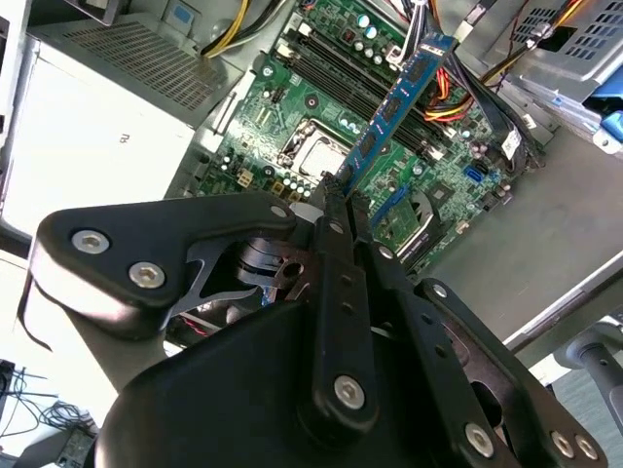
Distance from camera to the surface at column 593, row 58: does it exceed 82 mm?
yes

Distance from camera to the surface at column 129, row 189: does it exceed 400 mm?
no

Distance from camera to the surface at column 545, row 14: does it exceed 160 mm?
yes

